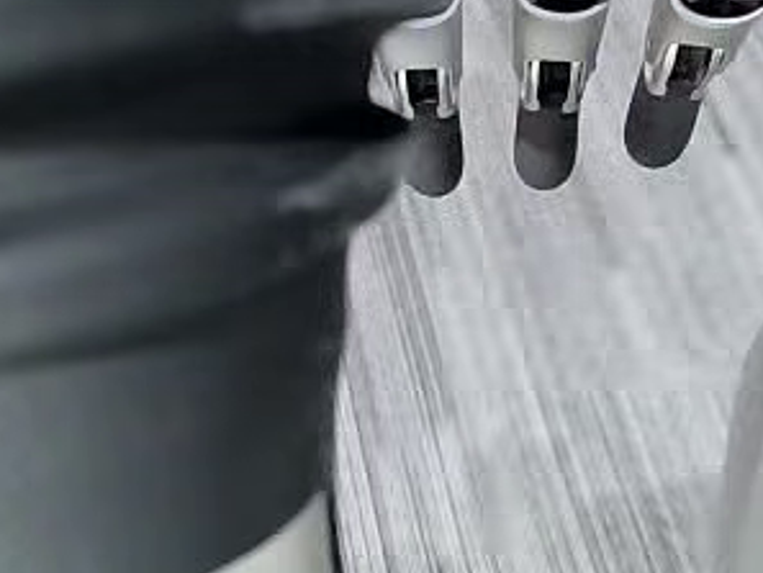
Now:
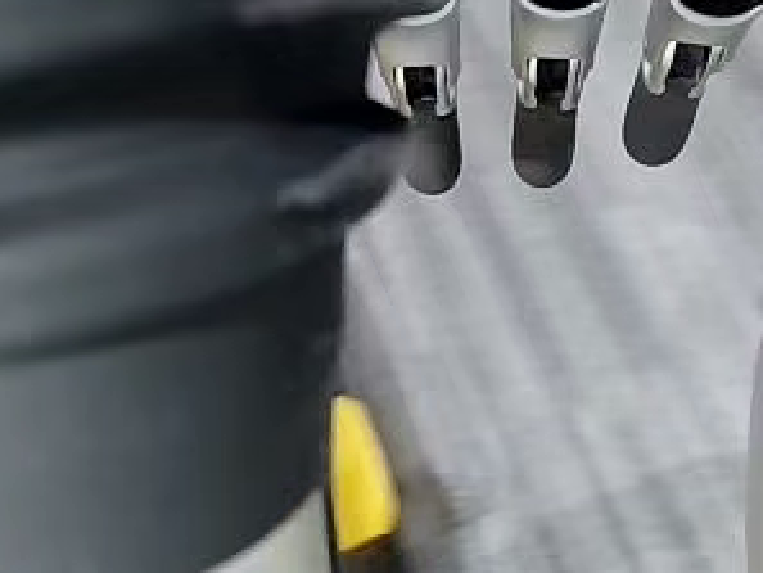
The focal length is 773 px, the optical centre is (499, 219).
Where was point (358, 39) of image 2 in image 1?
on the gripper
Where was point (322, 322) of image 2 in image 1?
on the gripper
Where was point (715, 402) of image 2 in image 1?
[448, 444]
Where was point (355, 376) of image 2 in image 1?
hidden
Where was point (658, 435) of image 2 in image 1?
[402, 469]
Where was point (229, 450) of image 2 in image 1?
on the gripper
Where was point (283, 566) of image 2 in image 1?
on the gripper
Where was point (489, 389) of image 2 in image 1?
hidden
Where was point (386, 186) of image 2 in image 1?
on the gripper
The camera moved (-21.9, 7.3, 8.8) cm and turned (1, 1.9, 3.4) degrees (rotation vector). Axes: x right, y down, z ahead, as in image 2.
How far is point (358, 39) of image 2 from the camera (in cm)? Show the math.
Same point in image 1: it moves with the camera, so can't triangulate
Depth by eye: about 6.0 cm
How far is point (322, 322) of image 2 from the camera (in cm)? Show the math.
Same point in image 1: it moves with the camera, so can't triangulate
Depth by eye: about 6.6 cm
